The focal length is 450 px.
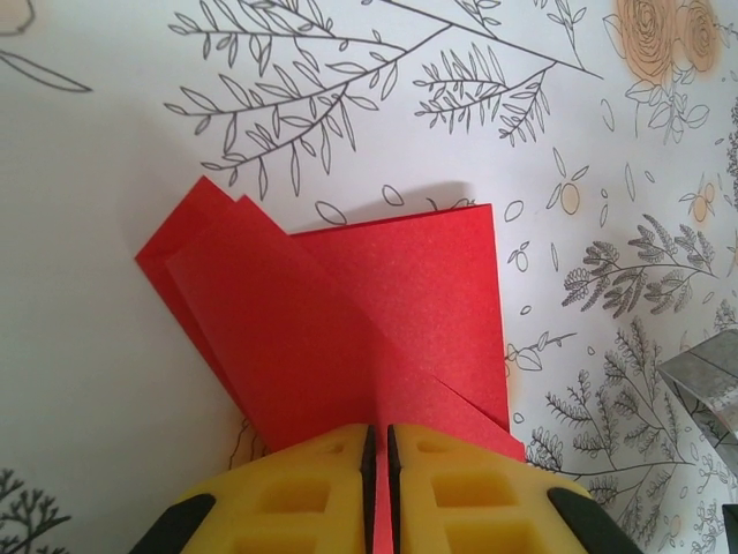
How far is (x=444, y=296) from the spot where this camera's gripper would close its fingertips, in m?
0.035

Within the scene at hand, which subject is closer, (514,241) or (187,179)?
(187,179)

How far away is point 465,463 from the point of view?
0.071 meters

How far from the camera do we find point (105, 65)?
68 millimetres

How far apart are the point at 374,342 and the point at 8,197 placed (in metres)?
0.064

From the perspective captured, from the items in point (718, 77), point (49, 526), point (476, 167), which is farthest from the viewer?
point (718, 77)

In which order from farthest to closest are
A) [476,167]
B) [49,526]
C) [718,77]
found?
[718,77]
[476,167]
[49,526]

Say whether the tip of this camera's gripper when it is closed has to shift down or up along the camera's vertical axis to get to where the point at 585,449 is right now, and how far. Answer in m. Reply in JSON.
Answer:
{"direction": "down", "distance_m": 0.021}

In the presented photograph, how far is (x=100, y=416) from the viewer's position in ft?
0.227

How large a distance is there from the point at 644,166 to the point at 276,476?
157 millimetres

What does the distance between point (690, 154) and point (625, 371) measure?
92 millimetres

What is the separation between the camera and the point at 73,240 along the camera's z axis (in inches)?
2.61

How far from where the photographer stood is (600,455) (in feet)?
0.487

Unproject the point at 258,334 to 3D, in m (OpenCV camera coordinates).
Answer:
(-0.020, 0.010, 0.080)

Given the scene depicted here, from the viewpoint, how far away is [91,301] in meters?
0.068

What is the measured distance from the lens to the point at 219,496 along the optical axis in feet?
0.205

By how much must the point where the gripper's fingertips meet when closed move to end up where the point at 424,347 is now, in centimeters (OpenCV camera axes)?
(1.0, -1.8, 0.8)

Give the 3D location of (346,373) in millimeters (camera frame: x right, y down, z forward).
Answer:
(-5, 19, 89)

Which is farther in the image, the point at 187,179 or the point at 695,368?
the point at 695,368

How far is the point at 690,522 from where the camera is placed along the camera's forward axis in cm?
19.0

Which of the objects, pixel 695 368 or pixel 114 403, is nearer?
pixel 114 403

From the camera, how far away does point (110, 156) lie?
0.068m

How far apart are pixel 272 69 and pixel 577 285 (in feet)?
0.347

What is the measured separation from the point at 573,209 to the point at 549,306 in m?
0.030

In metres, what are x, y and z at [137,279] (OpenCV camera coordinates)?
(-0.038, 0.000, 0.071)

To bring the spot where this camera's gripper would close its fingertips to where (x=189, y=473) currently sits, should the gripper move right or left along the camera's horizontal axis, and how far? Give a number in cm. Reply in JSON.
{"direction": "left", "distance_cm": 3.3}

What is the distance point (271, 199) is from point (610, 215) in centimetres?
11.5
